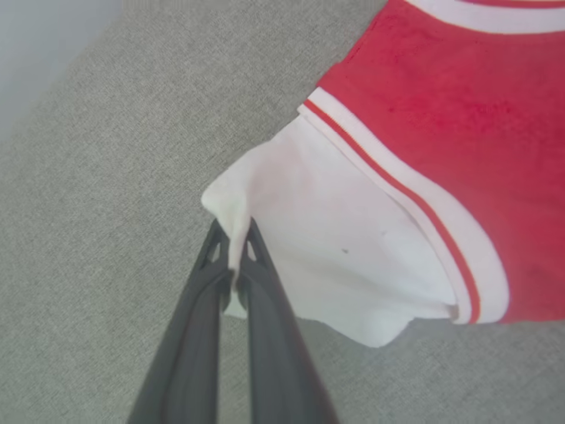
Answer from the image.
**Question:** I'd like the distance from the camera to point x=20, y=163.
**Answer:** Approximately 0.185m.

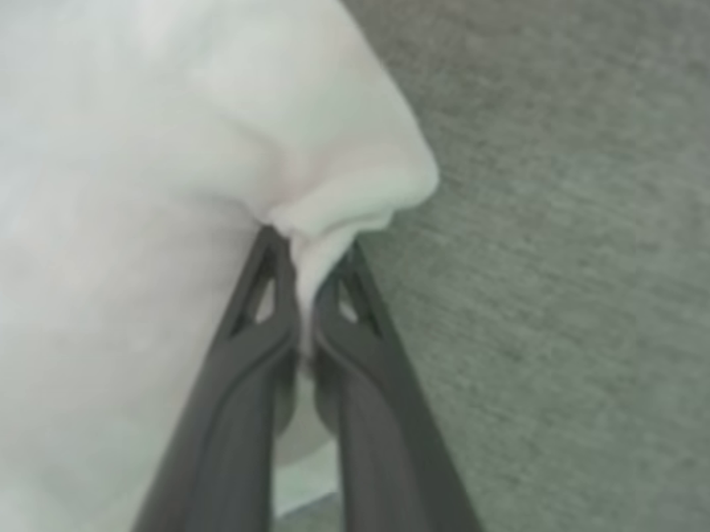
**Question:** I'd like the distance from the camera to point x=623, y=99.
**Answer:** Approximately 0.091m.

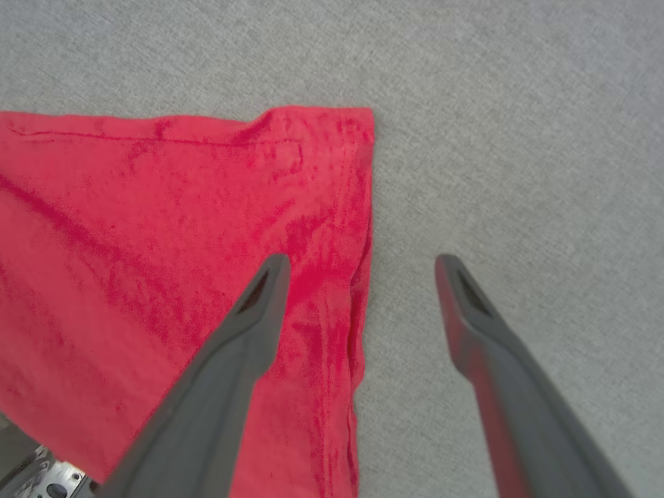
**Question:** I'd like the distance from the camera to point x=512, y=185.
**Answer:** Approximately 0.198m.

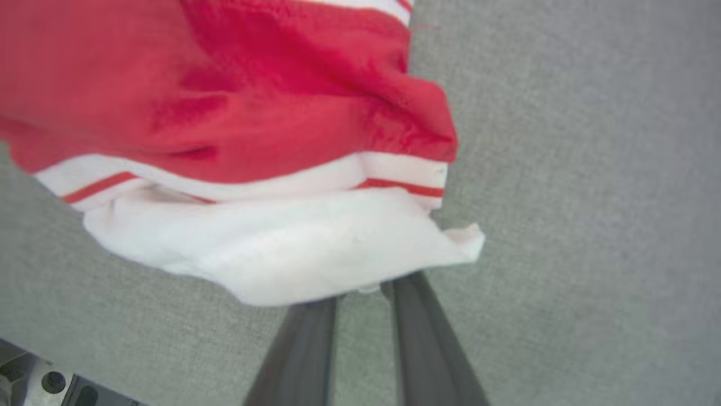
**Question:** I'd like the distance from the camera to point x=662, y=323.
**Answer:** Approximately 0.127m.

